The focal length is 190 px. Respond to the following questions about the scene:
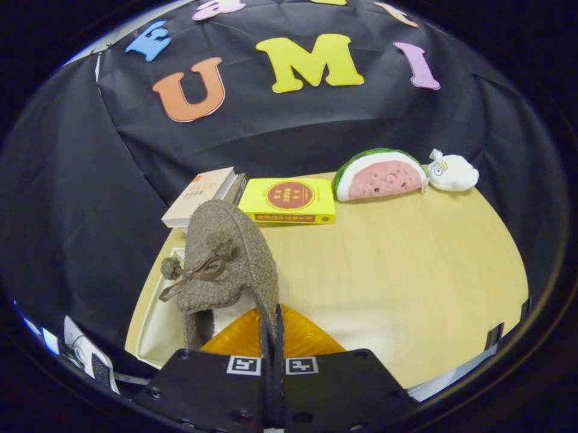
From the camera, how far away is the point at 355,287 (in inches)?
14.18

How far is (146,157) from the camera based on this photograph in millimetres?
740

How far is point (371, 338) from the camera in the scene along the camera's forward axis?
0.855 feet

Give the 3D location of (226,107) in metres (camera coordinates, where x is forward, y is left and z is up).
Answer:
(0.628, 0.245, 0.505)

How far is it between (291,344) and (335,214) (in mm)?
430

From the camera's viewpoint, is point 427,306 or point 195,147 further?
point 195,147

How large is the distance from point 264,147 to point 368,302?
72.2 centimetres

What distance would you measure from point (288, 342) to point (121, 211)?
3.349ft

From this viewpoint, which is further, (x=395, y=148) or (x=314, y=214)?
(x=395, y=148)

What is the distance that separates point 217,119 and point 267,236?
23.02 inches

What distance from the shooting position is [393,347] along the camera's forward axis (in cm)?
23.0

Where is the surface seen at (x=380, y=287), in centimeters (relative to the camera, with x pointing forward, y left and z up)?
(34.5, -19.2, -16.6)

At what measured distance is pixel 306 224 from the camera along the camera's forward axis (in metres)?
0.529

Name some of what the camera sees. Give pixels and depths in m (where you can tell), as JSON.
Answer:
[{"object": "light wooden table", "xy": [407, 270], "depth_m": 0.355}, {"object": "small white plush", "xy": [452, 172]}, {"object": "orange translucent panel", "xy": [307, 340], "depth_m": 0.086}, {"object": "beige book", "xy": [197, 195], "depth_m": 0.551}, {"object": "yellow book", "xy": [289, 201], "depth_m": 0.522}, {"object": "brown fuzzy shoe", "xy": [226, 264]}]

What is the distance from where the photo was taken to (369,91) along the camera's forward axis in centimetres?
55.4

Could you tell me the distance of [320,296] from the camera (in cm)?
36.1

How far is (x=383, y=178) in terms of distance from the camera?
48.8 cm
